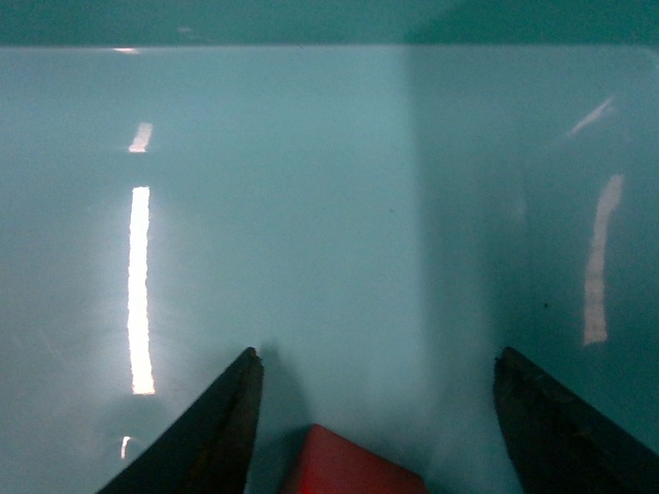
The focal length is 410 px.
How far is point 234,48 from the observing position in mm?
110

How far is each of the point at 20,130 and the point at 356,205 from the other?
0.296 feet

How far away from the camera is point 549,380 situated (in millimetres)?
83

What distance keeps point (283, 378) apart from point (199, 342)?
0.076 ft

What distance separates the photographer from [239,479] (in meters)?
0.08

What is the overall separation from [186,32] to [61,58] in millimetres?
36

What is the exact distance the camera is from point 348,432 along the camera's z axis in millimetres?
101

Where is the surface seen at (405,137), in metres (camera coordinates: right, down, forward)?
(0.019, -0.032, 0.110)

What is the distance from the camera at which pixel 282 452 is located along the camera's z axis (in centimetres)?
10.1

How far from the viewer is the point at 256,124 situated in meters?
0.11

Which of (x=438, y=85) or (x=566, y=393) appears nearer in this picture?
(x=566, y=393)

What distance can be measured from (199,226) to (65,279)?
36 mm

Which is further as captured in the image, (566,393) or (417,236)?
(417,236)

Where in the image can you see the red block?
(350, 469)

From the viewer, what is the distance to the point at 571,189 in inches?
4.32

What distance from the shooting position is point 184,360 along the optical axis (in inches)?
4.08

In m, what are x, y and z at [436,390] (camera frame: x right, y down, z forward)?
(0.025, 0.033, 0.103)
